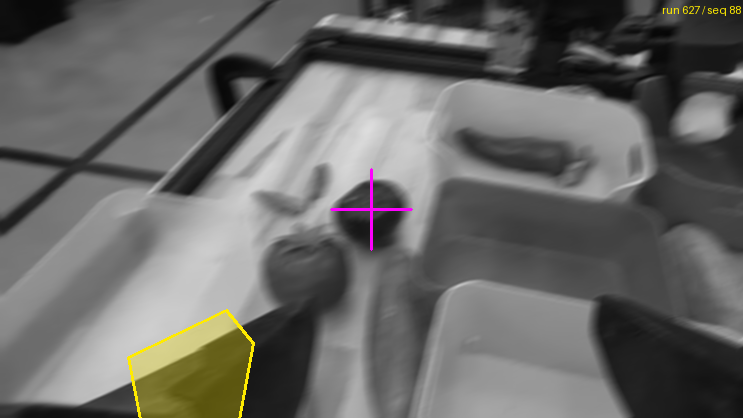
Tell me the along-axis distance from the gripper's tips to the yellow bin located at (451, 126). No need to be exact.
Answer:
43 centimeters
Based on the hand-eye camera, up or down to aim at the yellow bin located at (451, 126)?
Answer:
up
